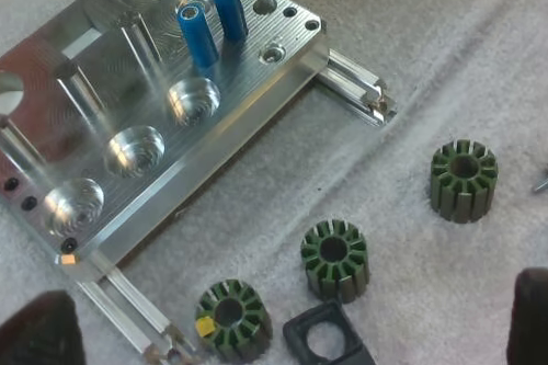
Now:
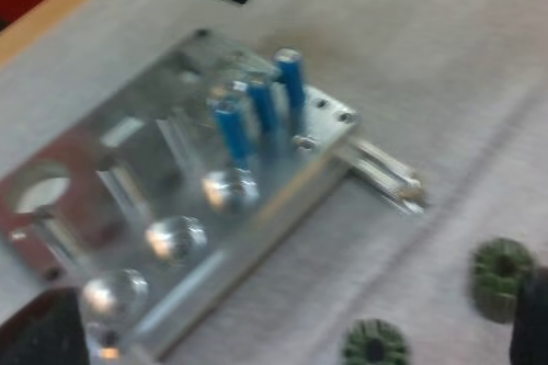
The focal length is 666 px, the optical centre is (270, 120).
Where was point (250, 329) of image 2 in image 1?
[214, 236]
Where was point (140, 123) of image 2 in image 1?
[102, 33]
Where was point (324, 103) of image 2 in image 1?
[292, 11]
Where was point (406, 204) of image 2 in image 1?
[371, 112]
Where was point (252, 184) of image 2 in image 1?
[217, 94]
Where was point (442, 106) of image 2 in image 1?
[411, 15]
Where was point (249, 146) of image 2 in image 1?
[214, 55]
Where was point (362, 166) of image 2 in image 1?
[328, 73]
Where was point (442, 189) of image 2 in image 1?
[407, 96]
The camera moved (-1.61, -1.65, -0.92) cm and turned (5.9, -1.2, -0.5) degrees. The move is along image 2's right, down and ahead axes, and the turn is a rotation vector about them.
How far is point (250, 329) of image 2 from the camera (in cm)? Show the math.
Match in image 1: (214, 236)
Lens distortion: small
With the camera's turn undone = (214, 236) rotated by (-5.9, 1.2, 0.5) degrees = (226, 308)
Shift in x = 226 - 250 = -24 px
Pixels from centre = 226 - 270 = -44 px
Depth = (focal length · move right - pixels from centre · move ahead) / shift = (666 · (-1.61) - (-44) · (-0.92)) / (-24) = (-1072.26 - 40.48) / (-24) = -1112.74 / (-24) = 46.4 cm
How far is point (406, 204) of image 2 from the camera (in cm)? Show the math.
Match in image 1: (371, 112)
Lens distortion: small
With the camera's turn undone = (371, 112) rotated by (-5.9, 1.2, 0.5) degrees = (386, 182)
Shift in y = 182 - 204 = -22 px
Pixels from centre = 182 - 120 = 62 px
Depth = (focal length · move down - pixels from centre · move ahead) / shift = (666 · (-1.65) - 62 · (-0.92)) / (-22) = (-1098.9 - (-57.04)) / (-22) = -1041.86 / (-22) = 47.4 cm
